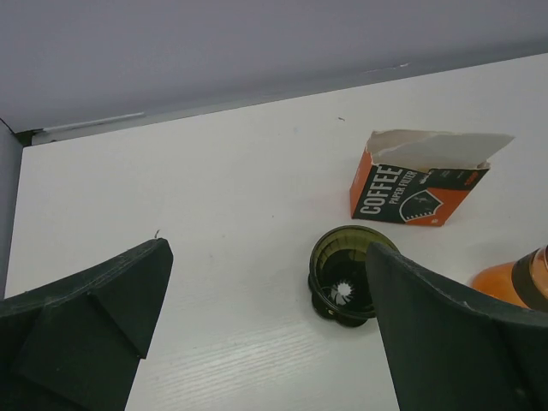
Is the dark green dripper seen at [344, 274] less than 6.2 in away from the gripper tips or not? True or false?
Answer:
false
